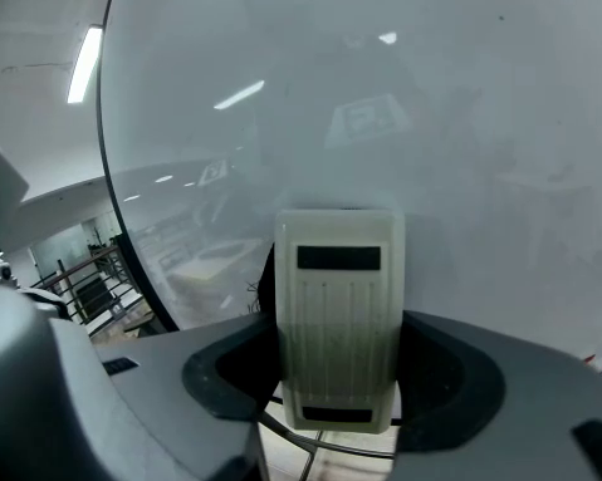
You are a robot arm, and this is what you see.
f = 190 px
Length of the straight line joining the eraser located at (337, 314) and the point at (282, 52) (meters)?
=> 0.136 meters.
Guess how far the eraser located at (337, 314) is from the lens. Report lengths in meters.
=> 0.078 meters.
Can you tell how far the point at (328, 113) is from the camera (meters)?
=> 0.081 meters.
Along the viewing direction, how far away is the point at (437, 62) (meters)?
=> 0.049 meters.
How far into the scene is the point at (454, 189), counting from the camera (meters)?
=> 0.070 meters.
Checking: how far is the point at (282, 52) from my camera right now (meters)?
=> 0.076 meters.
